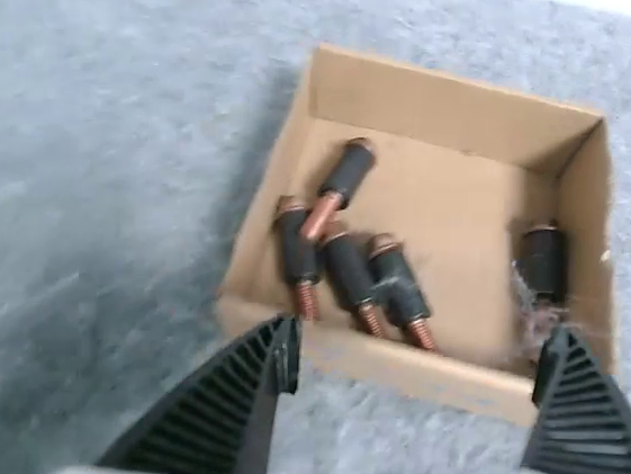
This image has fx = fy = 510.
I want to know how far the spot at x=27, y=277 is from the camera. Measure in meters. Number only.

0.239

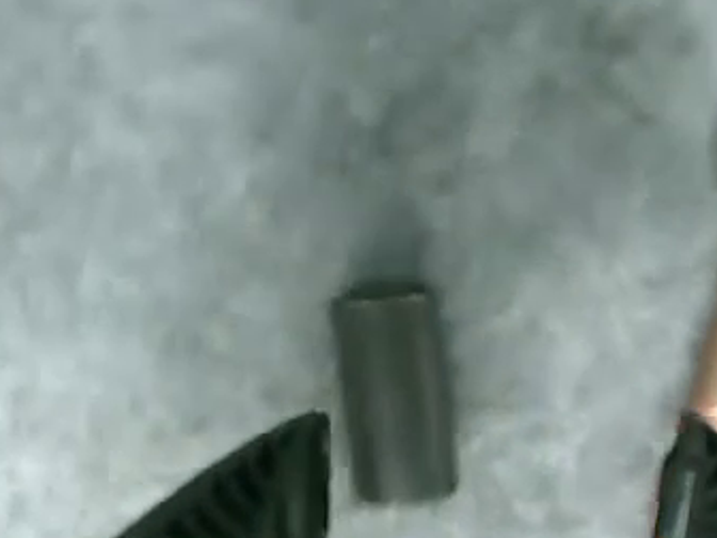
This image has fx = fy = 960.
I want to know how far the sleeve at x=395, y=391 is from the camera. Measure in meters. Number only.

0.147

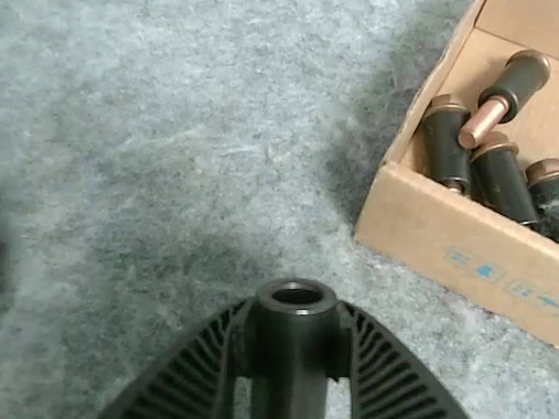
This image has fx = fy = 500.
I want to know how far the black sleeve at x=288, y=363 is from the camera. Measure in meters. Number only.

0.113

